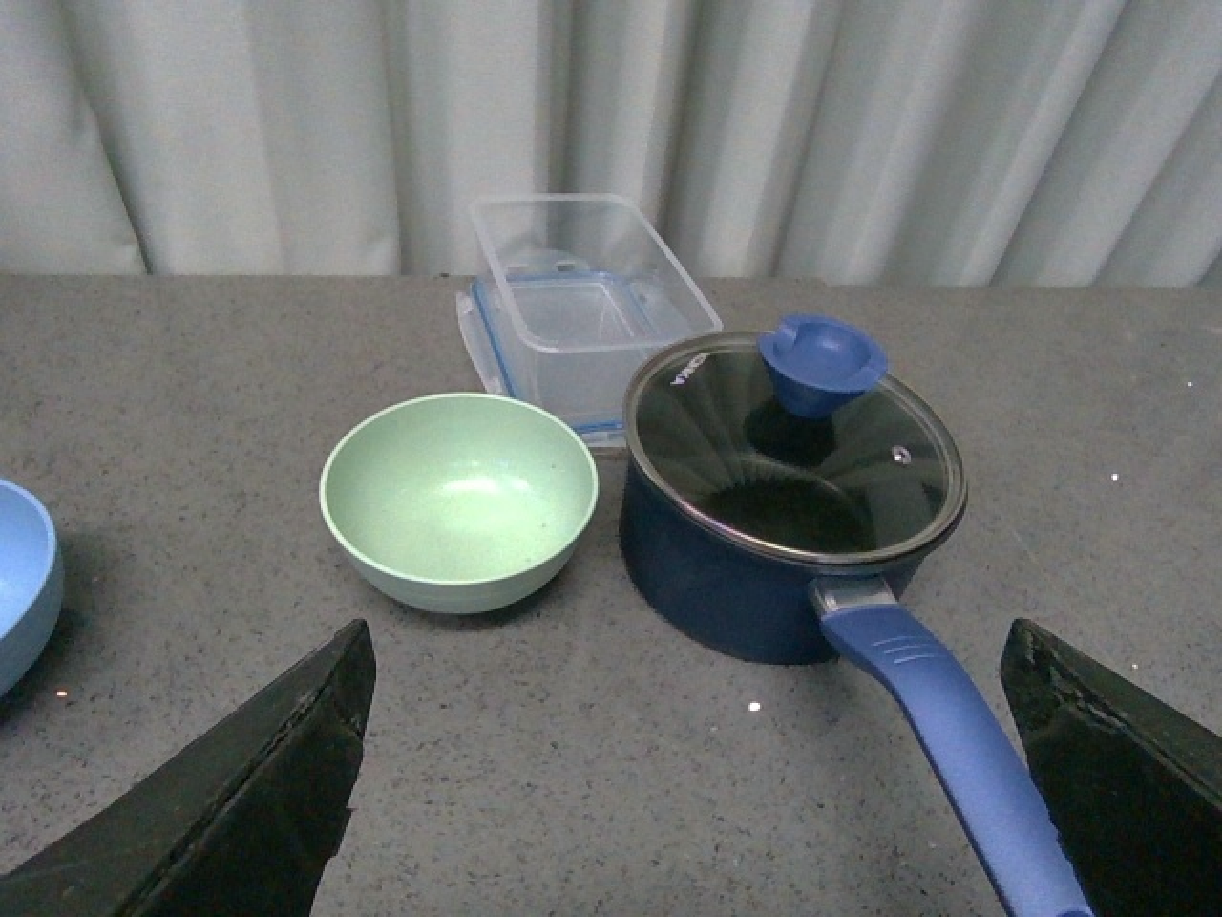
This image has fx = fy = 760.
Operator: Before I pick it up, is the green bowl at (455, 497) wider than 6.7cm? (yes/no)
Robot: Yes.
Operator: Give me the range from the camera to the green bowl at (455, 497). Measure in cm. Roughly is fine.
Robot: 42cm.
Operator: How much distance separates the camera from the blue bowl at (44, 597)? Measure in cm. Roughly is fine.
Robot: 30cm.
